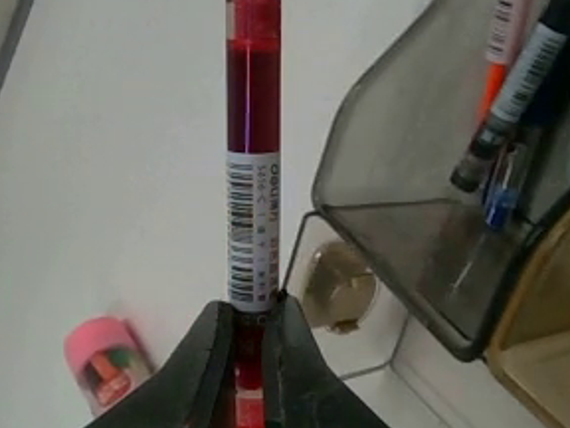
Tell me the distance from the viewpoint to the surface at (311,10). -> 13.3 in.
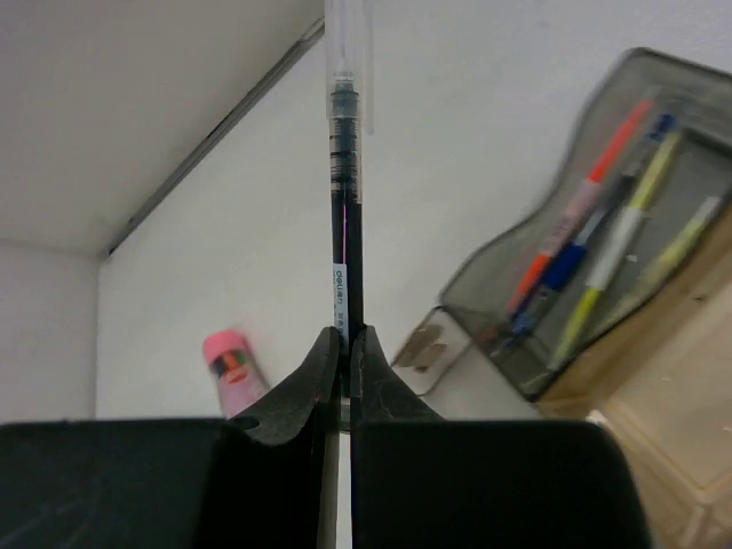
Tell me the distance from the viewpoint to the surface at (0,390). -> 27.1 in.
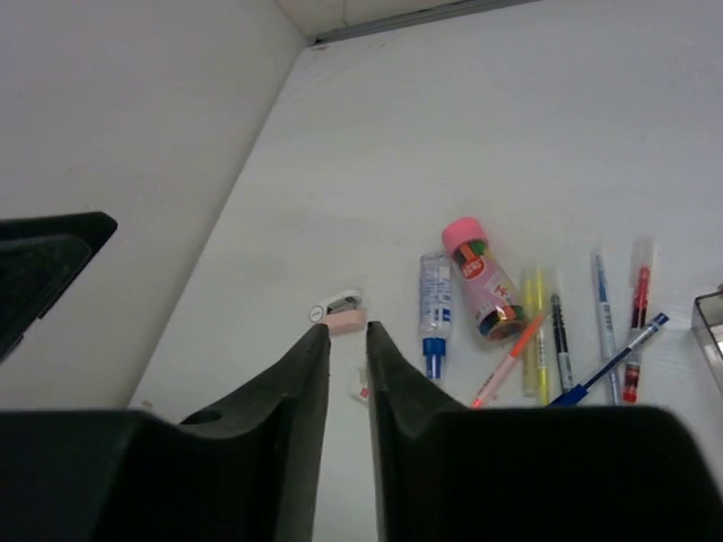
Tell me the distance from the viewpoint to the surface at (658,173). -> 15.7 in.
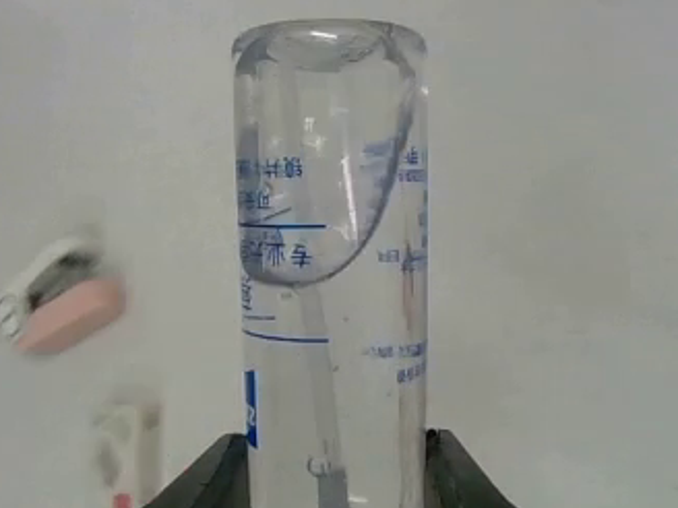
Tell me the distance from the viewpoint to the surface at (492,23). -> 13.2 in.
